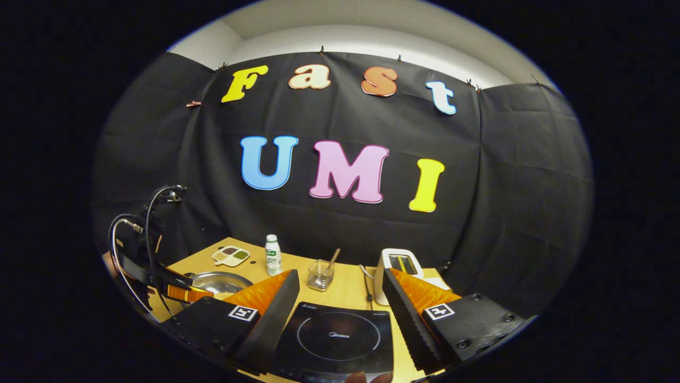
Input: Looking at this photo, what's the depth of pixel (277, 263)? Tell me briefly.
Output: About 58.4 centimeters.
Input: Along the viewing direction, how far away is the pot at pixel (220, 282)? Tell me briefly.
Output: 37.8 centimeters.
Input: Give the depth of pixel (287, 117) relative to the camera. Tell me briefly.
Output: The depth is 81.5 centimeters.
